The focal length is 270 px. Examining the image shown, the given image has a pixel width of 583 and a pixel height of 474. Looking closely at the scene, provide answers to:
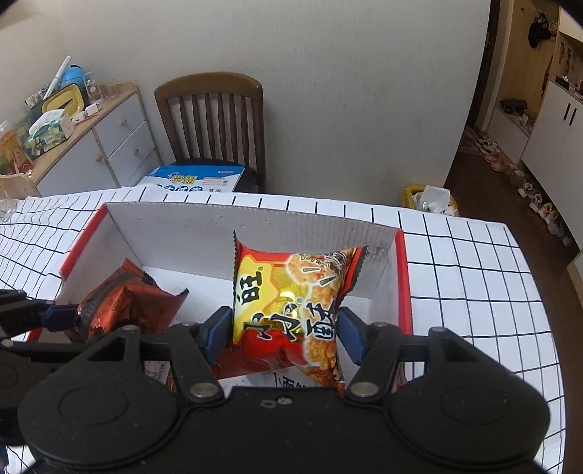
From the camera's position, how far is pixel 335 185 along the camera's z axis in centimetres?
113.3

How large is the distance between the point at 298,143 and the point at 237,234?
34.00 inches

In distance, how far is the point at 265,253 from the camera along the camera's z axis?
14.6 cm

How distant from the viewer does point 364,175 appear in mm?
1075

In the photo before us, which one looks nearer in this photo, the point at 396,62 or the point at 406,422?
the point at 406,422

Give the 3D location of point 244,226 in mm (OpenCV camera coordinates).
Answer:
(-34, -19, 222)

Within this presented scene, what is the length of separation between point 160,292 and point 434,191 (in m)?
1.104

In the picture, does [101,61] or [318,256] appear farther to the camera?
[101,61]

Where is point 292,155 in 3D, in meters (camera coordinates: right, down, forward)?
(0.025, -0.371, 1.040)

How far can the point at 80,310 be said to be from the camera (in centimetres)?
13.8

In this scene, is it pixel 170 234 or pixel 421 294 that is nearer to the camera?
pixel 170 234

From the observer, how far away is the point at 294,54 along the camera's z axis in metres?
0.720

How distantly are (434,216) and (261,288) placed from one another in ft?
1.025

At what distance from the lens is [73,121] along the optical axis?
0.626 meters

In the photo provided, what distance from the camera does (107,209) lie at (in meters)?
0.228

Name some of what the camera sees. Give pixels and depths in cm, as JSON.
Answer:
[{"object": "red-and-yellow rice-cracker bag", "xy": [292, 292], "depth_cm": 13.1}, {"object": "grid-patterned tablecloth", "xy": [474, 274], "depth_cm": 28.1}, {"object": "wooden chair", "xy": [215, 124], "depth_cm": 92.8}, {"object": "open white box", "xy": [204, 226], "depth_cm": 23.1}]

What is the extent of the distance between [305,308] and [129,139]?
1.011 meters

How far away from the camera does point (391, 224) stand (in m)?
0.336
